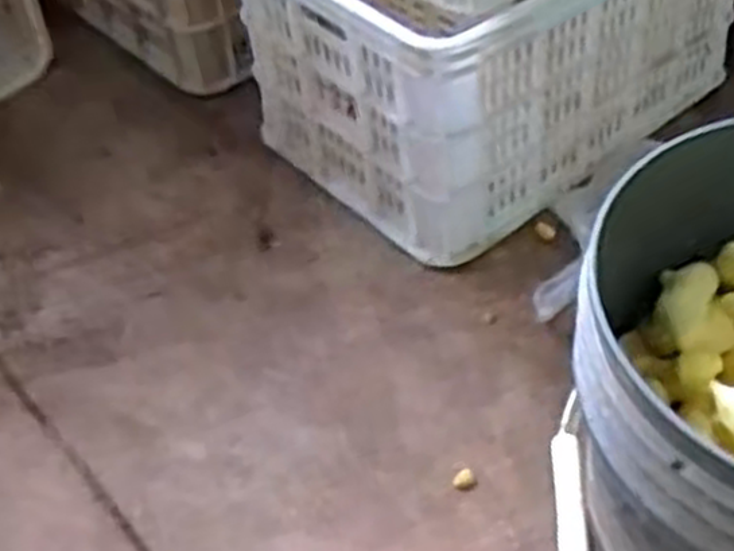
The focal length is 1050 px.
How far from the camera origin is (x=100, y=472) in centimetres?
97.9

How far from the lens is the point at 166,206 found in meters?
1.242

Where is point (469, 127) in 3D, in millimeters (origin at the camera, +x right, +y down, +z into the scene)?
(98, -141, 983)

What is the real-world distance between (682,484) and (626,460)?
5.1cm

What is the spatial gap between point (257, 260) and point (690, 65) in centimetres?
57.5

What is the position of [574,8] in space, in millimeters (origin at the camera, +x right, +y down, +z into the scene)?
(193, -248, 944)

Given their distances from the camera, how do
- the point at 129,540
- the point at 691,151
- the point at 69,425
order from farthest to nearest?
the point at 69,425 → the point at 129,540 → the point at 691,151

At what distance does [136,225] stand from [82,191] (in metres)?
0.077

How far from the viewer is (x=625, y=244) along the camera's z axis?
71.1cm

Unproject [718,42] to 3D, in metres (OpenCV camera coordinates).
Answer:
(0.441, -0.292, 1.256)

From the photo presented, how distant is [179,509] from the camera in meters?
0.941

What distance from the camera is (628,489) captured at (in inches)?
23.44

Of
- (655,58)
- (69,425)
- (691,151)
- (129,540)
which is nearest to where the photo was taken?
(691,151)

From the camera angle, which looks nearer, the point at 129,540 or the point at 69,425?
the point at 129,540

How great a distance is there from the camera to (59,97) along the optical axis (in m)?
1.313

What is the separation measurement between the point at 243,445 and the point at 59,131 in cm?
50.9

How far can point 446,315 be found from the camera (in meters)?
1.072

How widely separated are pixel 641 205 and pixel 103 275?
0.645 meters

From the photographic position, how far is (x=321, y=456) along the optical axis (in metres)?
0.959

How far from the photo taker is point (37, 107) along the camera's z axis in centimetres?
131.8

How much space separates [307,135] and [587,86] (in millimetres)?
333

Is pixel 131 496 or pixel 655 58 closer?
pixel 131 496
